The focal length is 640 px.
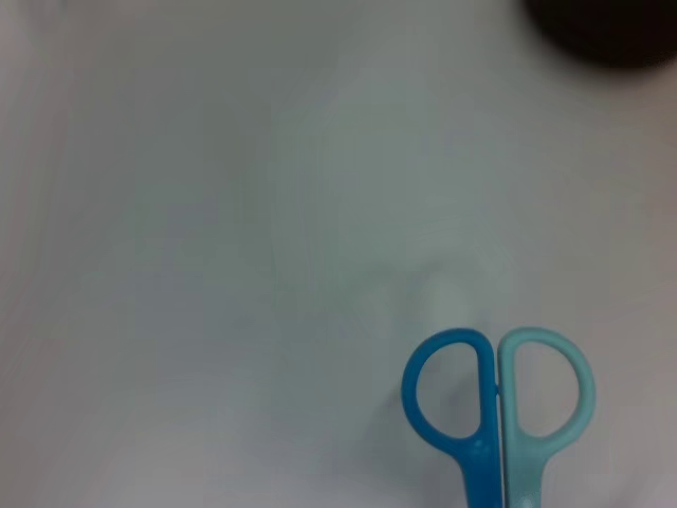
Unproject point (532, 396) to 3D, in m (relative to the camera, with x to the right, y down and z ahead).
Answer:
(0.070, 0.053, 0.242)

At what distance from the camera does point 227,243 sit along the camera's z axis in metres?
0.264

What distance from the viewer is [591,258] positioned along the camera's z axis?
25.6 cm

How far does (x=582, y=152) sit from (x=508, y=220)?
0.043m

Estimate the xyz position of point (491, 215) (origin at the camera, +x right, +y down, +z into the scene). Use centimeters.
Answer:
(6.0, -1.6, 26.2)

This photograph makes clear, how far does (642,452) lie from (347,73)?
0.627 feet

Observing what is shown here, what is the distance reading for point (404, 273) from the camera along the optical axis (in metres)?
0.257

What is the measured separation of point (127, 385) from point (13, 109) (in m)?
0.134

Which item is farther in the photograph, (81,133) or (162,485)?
(81,133)

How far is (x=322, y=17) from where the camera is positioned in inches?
11.35

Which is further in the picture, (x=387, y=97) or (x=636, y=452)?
(x=387, y=97)

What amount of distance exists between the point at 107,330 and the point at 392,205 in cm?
12.5

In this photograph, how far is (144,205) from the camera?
0.883ft

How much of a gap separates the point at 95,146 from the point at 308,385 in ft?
0.451

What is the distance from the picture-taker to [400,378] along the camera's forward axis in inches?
9.70

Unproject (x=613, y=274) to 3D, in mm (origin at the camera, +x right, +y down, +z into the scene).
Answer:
(105, 8, 254)

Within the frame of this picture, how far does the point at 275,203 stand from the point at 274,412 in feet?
0.277

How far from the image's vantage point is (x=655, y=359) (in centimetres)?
24.4

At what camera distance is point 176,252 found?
0.864ft

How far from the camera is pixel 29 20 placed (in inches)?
11.53

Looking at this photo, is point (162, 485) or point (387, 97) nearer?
point (162, 485)
